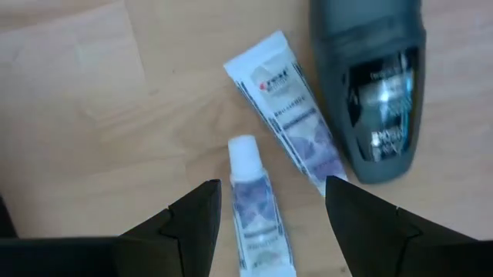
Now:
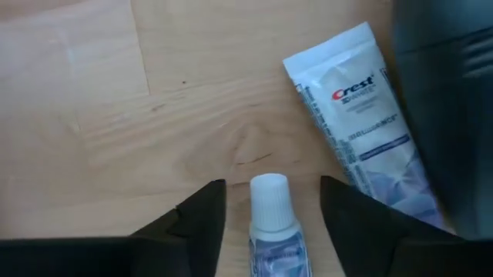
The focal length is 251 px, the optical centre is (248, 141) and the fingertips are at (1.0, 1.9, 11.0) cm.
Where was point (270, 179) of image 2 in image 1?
[242, 139]
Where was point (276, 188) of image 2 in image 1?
[246, 144]
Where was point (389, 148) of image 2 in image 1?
[302, 119]
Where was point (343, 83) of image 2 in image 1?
[267, 76]
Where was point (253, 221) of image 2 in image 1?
[232, 170]
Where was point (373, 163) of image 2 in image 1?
[293, 130]
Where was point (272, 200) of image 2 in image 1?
[245, 154]
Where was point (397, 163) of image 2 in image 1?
[308, 128]
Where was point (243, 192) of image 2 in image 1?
[224, 153]
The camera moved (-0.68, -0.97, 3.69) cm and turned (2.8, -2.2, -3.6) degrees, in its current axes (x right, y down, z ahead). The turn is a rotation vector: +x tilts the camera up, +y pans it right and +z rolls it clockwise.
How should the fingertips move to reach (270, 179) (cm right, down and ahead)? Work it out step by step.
Same point in image 1: (242, 139)
Lens distortion: small
With the camera's turn undone = (242, 139) rotated by (-2.8, 2.2, 3.6) degrees = (251, 151)
Parallax in y = 151 - 179 = -28 px
Pixels from centre = 151 - 141 = 10 px
Depth = (focal length · move down - pixels from centre · move ahead) / parallax = (251 · (-0.97) - 10 · 3.69) / (-28) = (-243.47 - 36.9) / (-28) = -280.37 / (-28) = 10.0 cm
Right of the camera = (x - centre x) · depth / focal length = (270 - 248) · 10.0 / 251 = 0.9 cm
Down from the camera = (y - centre y) · depth / focal length = (179 - 141) · 10.0 / 251 = 1.5 cm
Offset = (right, down, depth) - fingertips = (0.9, 1.5, 10.0) - (1.0, 1.9, 11.0) = (-0.1, -0.4, -1.0) cm
Would closing now pinch that exact spot? yes
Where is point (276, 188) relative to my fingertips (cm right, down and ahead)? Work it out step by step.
Same point in image 1: (246, 144)
Lens distortion: small
With the camera's turn undone = (246, 144) rotated by (-2.8, 2.2, 3.6) degrees = (255, 156)
Parallax in y = 156 - 188 = -32 px
Pixels from centre = 156 - 141 = 15 px
Depth = (focal length · move down - pixels from centre · move ahead) / parallax = (251 · (-0.97) - 15 · 3.69) / (-32) = (-243.47 - 55.35) / (-32) = -298.82 / (-32) = 9.3 cm
Right of the camera = (x - centre x) · depth / focal length = (276 - 248) · 9.3 / 251 = 1.0 cm
Down from the camera = (y - centre y) · depth / focal length = (188 - 141) · 9.3 / 251 = 1.7 cm
Offset = (right, down, depth) - fingertips = (1.0, 1.7, 9.3) - (1.0, 1.9, 11.0) = (0.0, -0.2, -1.7) cm
Would closing now pinch that exact spot? yes
